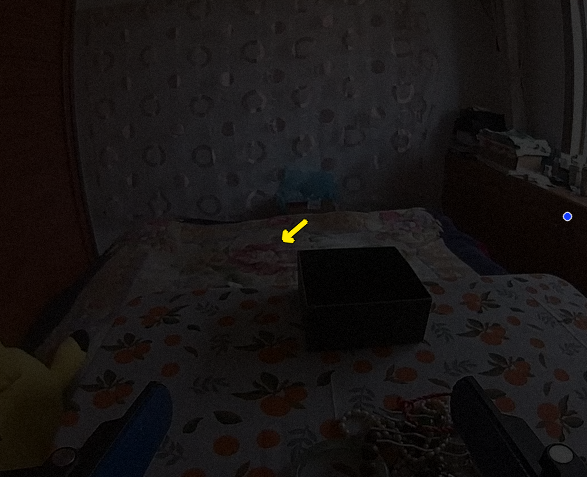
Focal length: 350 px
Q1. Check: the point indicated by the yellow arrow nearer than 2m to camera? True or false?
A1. True.

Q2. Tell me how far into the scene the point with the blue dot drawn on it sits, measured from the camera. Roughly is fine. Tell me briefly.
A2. Estimated at 1.2m.

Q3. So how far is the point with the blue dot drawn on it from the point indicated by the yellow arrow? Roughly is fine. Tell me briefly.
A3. Just about 1.3m.

